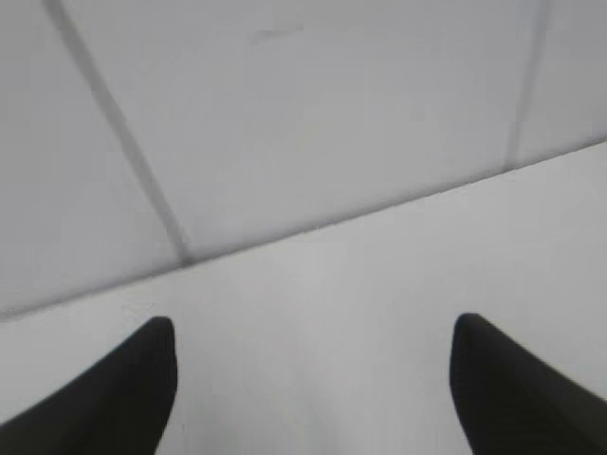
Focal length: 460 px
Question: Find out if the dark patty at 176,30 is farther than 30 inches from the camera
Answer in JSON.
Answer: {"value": null}

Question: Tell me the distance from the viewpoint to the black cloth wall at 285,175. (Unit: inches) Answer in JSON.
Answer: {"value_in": null}

